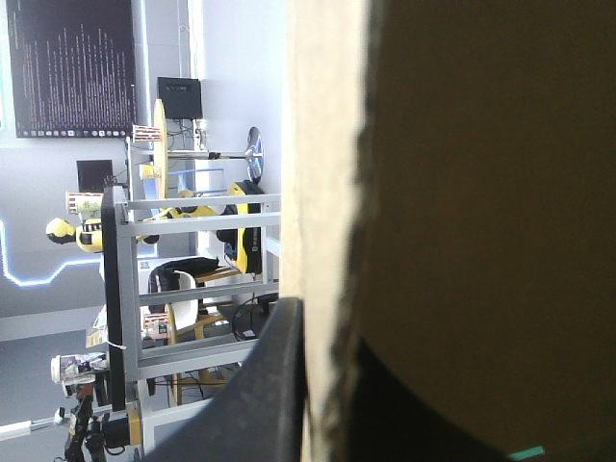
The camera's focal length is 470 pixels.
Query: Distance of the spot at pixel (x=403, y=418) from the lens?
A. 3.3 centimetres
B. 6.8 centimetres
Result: B
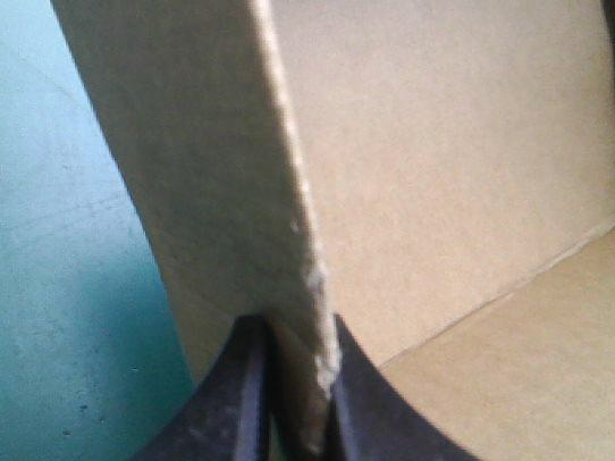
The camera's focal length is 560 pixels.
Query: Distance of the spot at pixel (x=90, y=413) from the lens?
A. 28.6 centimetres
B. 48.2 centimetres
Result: A
